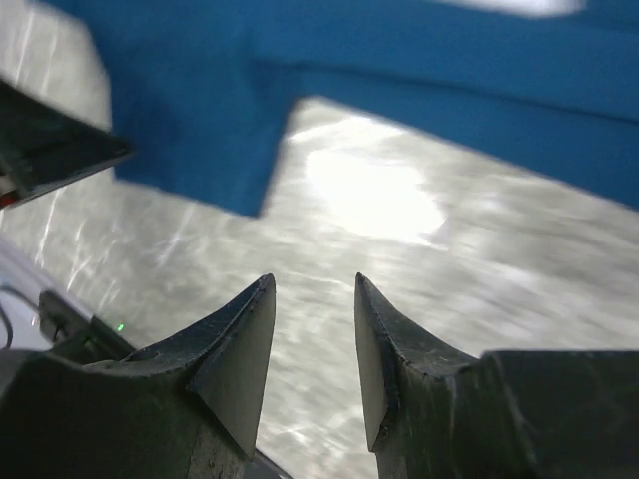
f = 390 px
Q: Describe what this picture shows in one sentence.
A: A black two-fingered gripper points toward a shiny, grey marble-patterned surface with a dark blue cloth lying across it, and other black equipment is visible at the left edge.
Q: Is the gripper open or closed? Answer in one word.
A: Open
Q: Left or right: where is the navy cloth at pixel column 190, row 130 relative to the jaws?
A: Left.
